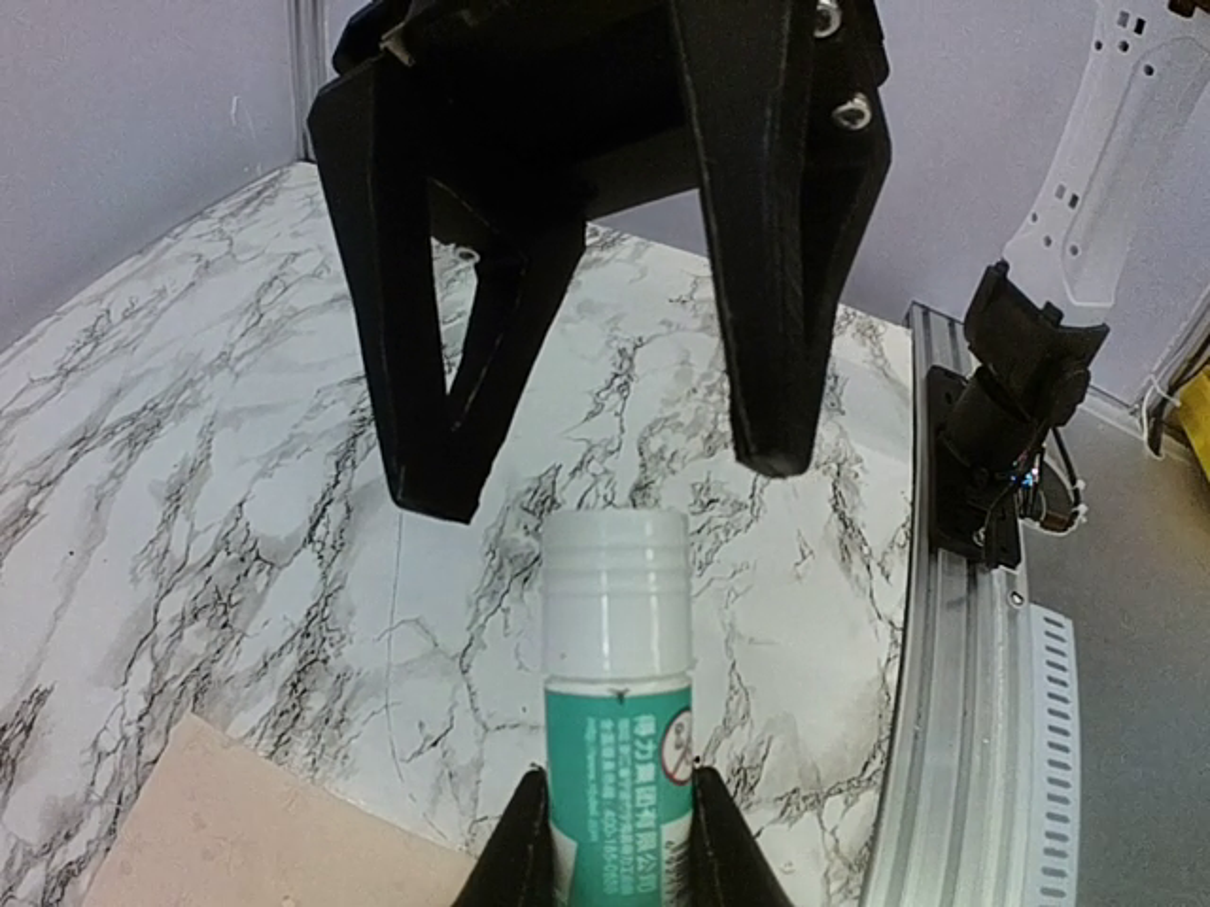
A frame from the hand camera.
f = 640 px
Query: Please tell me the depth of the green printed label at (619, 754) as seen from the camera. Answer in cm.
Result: It's roughly 7.0cm from the lens.
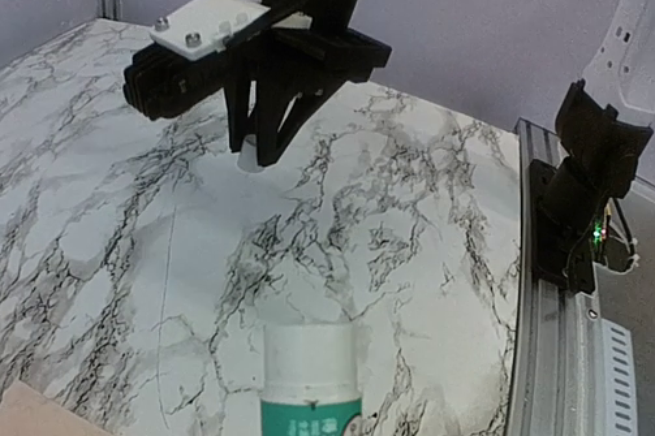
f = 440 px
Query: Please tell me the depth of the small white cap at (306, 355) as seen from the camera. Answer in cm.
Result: It's roughly 7.3cm from the lens.
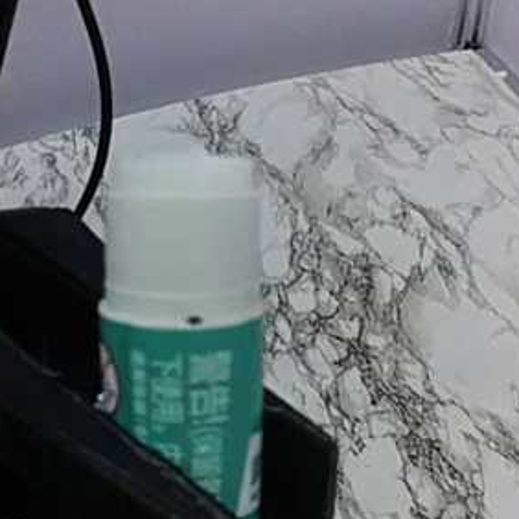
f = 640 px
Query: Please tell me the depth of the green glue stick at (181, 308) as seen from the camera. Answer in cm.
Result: It's roughly 6.5cm from the lens.
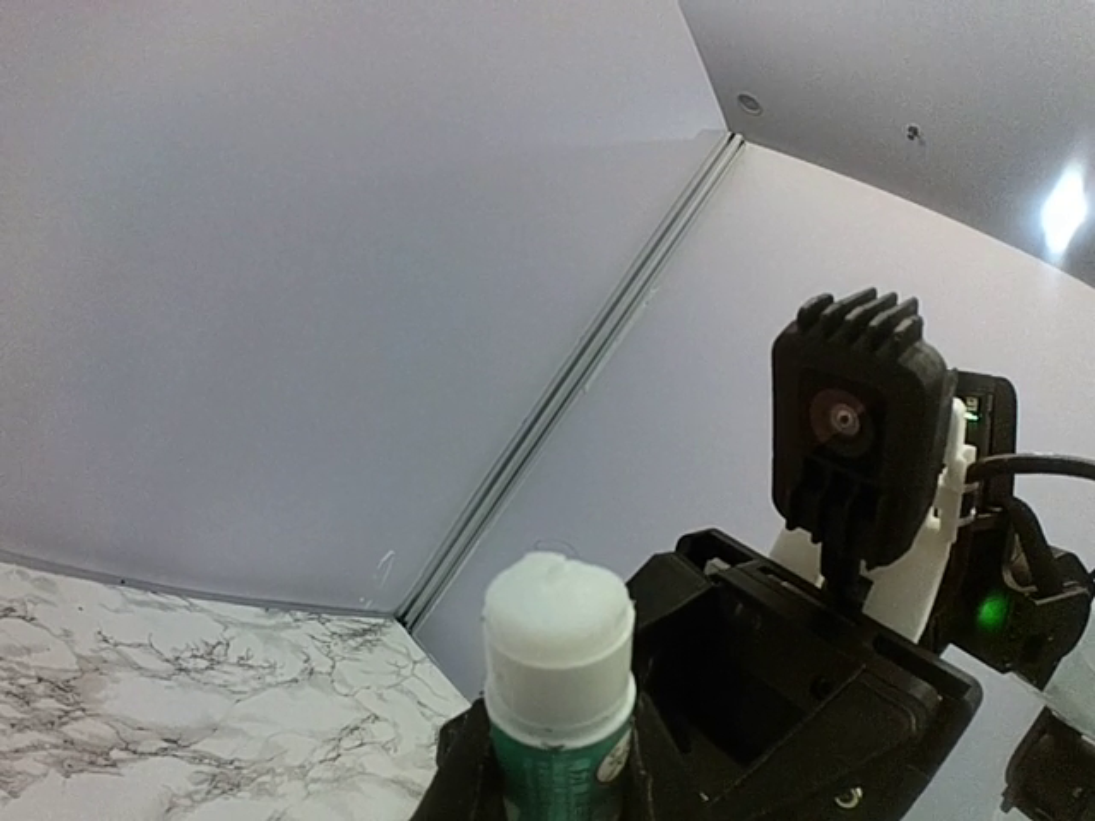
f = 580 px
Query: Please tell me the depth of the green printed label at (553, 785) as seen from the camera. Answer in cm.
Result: It's roughly 6.5cm from the lens.
